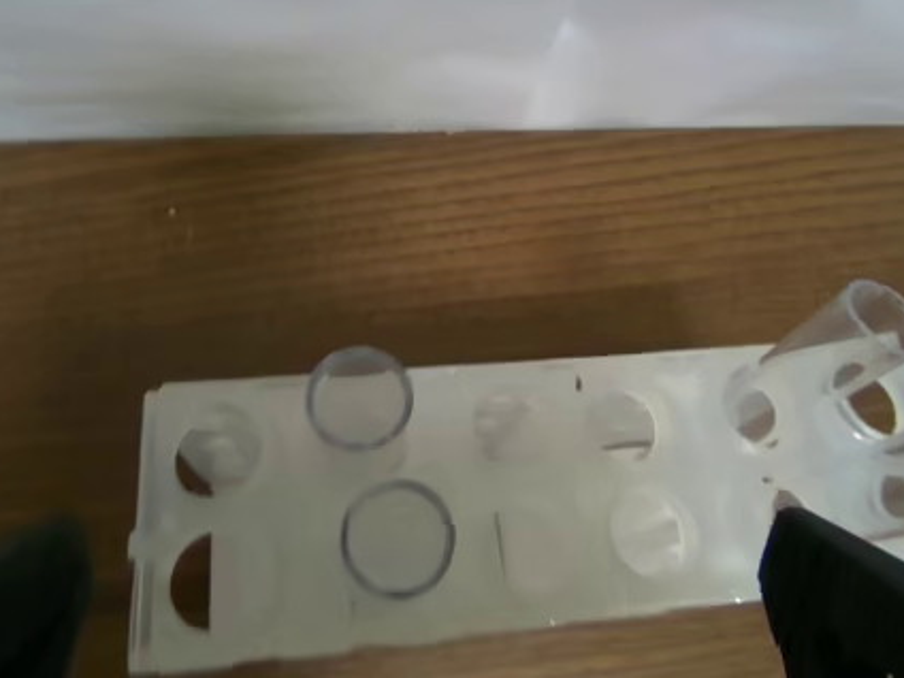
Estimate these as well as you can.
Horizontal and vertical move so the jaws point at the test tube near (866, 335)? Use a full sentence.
The sideways and vertical offset from the gripper's axis to the test tube near (866, 335) is 3.3 inches right and 0.3 inches up.
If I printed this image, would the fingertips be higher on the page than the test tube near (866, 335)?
No.
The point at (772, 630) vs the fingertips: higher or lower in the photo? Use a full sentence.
The point at (772, 630) is lower in the photo.
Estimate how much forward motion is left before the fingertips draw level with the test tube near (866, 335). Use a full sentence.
The axial distance from the jaws to the test tube near (866, 335) is 2.0 inches.
